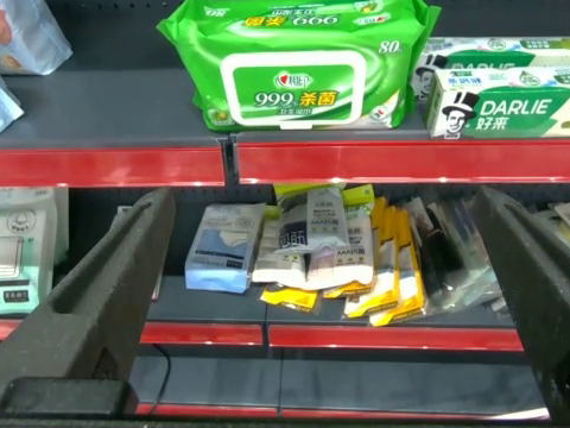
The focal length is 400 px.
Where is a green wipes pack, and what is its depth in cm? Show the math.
Pixel: (299, 64)
Endpoints: (185, 65), (413, 65)
Span in pixels = 413 - 185 = 228 px
Real span ~ 18.6 cm
Depth = focal length * real span / span in pixels = 400 * 18.6 / 228 = 32.6 cm
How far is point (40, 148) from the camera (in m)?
0.410
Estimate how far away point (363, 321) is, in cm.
69.1
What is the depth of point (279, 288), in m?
0.738
